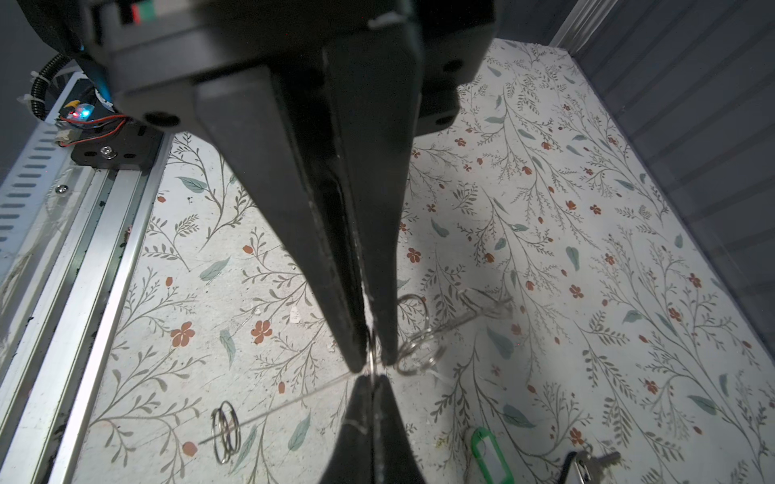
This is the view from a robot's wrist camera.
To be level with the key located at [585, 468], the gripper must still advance 6.4cm.
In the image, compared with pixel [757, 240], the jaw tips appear lower.
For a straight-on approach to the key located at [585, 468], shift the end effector 18.9cm right and 19.2cm down.
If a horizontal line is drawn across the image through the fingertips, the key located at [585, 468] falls below it.
